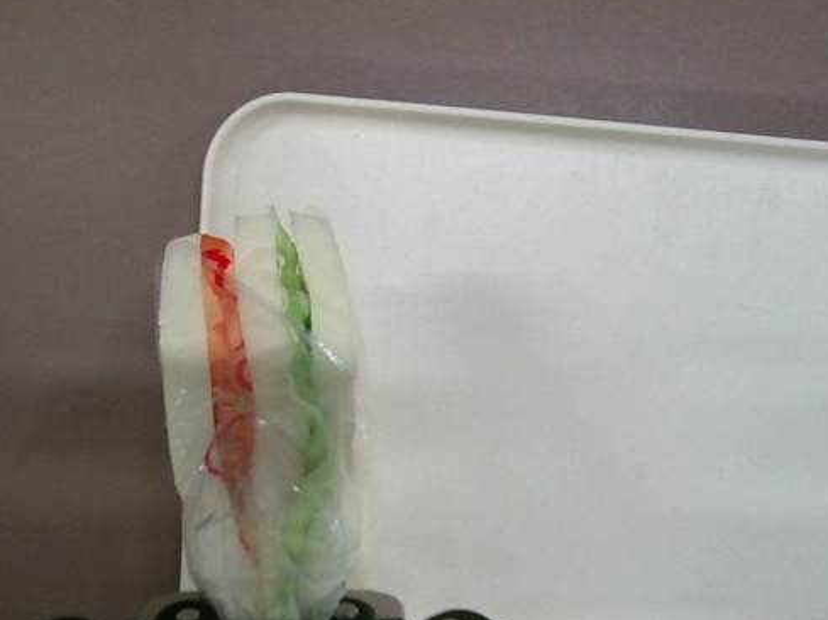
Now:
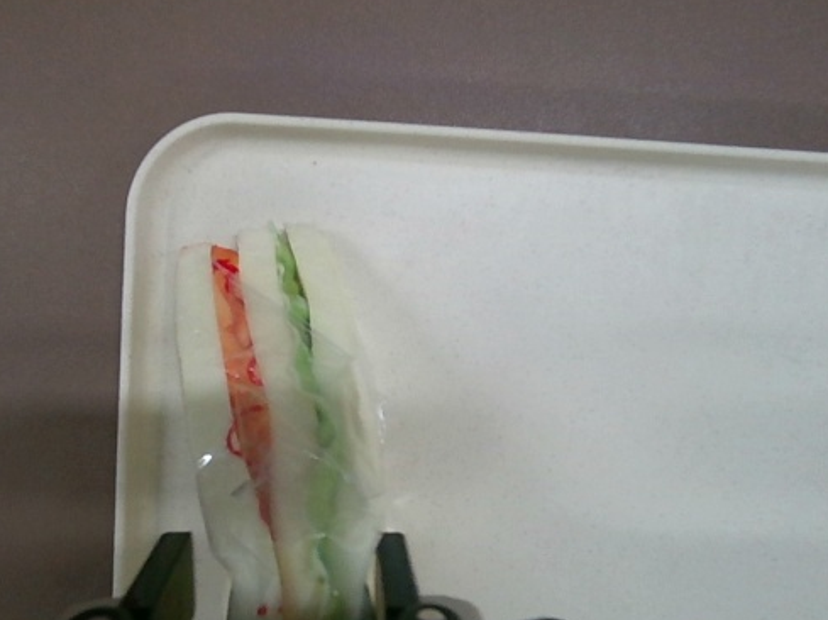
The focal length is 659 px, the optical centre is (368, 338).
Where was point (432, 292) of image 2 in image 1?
[450, 244]
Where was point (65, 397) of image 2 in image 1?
[147, 323]
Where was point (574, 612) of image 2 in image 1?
[556, 507]
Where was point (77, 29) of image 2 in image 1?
[162, 18]
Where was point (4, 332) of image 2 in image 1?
[98, 269]
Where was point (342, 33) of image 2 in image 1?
[382, 26]
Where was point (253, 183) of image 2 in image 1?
[305, 151]
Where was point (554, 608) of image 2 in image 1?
[540, 504]
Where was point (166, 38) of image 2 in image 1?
[236, 27]
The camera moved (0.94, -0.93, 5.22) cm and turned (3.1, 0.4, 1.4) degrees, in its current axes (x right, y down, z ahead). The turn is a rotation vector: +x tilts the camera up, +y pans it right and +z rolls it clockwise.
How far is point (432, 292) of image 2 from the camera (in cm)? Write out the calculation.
Same point in image 1: (450, 244)
Lens distortion: small
Corrected for the turn = (450, 244) rotated by (-3.1, -0.4, -1.4) degrees = (443, 278)
Parallax in y = 278 - 292 = -14 px
Pixels from centre = 278 - 338 = -60 px
Depth = (focal length * move down - pixels from centre * move ahead) / parallax = (659 * (-0.93) - (-60) * 5.22) / (-14) = (-612.87 - (-313.2)) / (-14) = -299.67 / (-14) = 21.4 cm
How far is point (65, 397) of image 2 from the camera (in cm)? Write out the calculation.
Same point in image 1: (147, 323)
Lens distortion: small
Corrected for the turn = (147, 323) rotated by (-3.1, -0.4, -1.4) degrees = (142, 364)
Parallax in x = 142 - 65 = 77 px
Pixels from centre = 142 - 368 = -226 px
Depth = (focal length * move right - pixels from centre * move ahead) / parallax = (659 * 0.94 - (-226) * 5.22) / 77 = (619.46 - (-1179.72)) / 77 = 1799.18 / 77 = 23.4 cm
